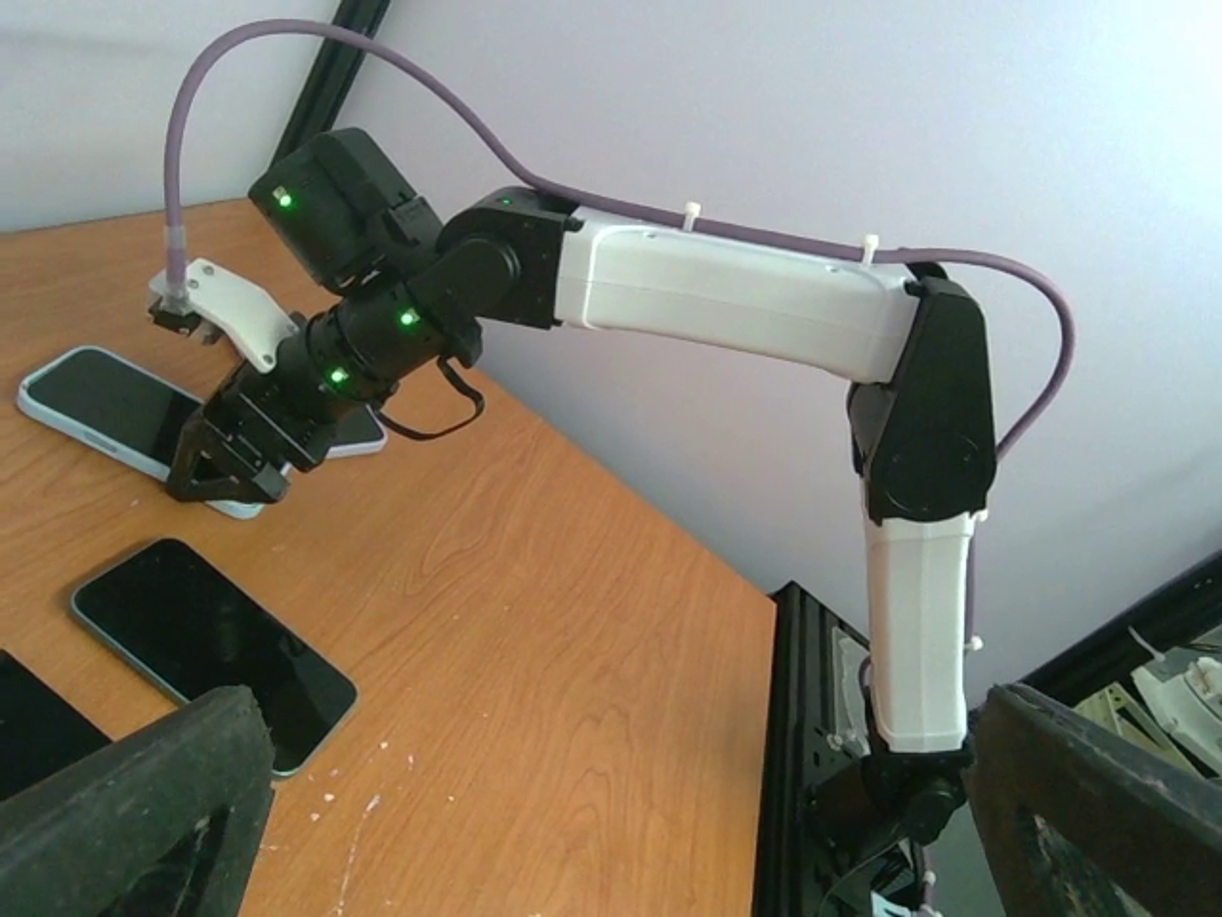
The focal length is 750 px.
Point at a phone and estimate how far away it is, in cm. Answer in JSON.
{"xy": [163, 606], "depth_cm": 40.0}
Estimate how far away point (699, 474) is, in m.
0.847
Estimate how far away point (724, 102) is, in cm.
68.6
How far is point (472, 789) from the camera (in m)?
0.444
